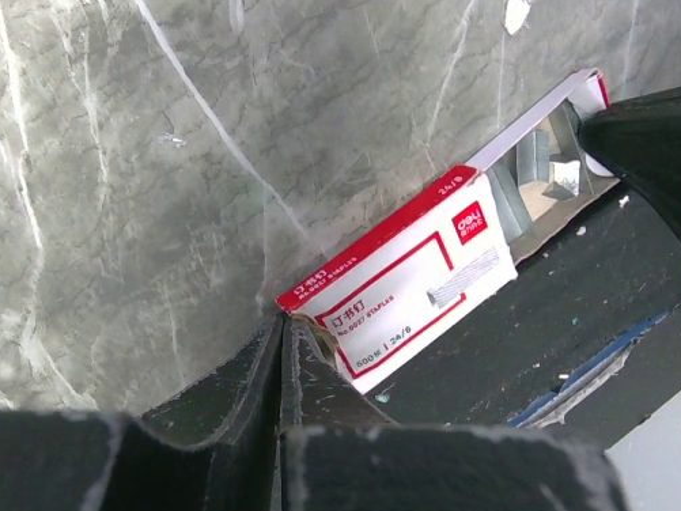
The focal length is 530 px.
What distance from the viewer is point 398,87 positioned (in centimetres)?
14.4

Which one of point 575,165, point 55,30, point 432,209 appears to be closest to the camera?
point 55,30

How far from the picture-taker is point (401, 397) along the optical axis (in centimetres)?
18.1

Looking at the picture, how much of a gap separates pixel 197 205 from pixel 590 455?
11.1 cm

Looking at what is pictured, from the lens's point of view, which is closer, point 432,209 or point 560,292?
point 432,209

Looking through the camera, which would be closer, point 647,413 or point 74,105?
point 74,105

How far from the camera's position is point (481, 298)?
6.60 inches

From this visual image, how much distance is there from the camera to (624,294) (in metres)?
0.215

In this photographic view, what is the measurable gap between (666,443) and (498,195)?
18.4cm

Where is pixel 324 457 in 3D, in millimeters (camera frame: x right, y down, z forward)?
(-1, 12, 32)

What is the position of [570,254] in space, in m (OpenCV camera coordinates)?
(0.081, 0.000, 0.195)

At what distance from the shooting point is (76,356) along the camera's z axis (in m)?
0.128

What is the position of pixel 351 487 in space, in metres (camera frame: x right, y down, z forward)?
(0.001, 0.014, 0.031)

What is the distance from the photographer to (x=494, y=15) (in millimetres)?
150

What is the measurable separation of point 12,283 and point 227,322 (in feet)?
0.176

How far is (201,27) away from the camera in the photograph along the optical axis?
11.7 cm

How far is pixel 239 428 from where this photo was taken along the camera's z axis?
7.0 cm

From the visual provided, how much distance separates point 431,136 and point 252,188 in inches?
2.14

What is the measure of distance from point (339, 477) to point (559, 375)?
20.4 cm

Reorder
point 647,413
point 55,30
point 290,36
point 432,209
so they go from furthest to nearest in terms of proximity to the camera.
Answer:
point 647,413, point 432,209, point 290,36, point 55,30

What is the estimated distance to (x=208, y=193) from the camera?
0.428 feet

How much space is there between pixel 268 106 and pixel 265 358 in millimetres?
62
